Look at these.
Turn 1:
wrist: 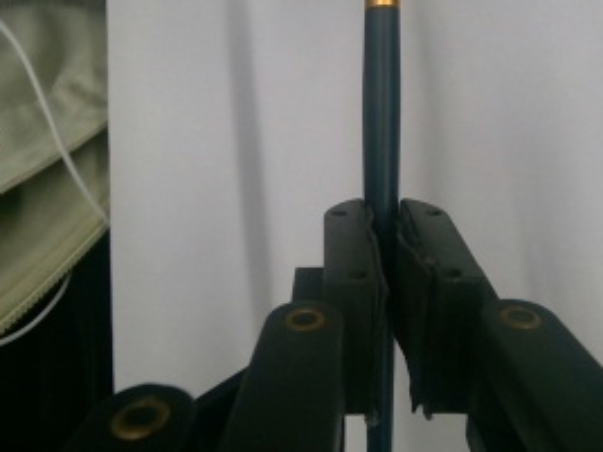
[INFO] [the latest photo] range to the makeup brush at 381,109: 9.7 centimetres
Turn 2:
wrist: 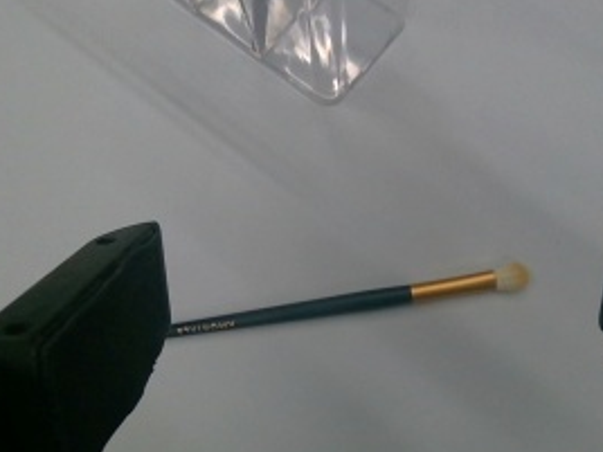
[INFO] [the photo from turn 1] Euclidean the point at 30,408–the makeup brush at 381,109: 18.9 centimetres
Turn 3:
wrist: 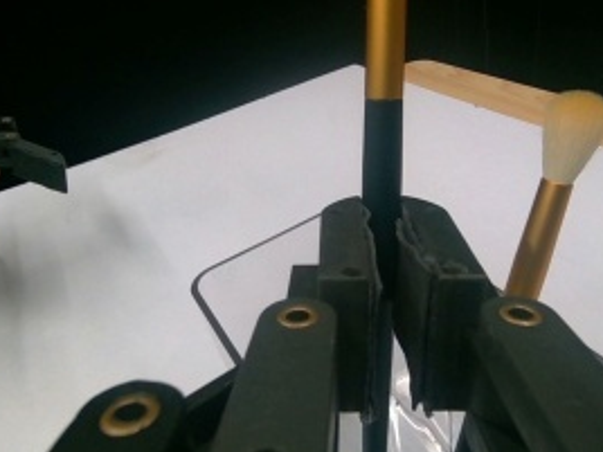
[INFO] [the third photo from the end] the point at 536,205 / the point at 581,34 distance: 7.1 centimetres
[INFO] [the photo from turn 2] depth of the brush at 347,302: 19.6 centimetres
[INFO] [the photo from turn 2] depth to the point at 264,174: 21.5 centimetres
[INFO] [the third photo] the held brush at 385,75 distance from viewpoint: 8.3 centimetres
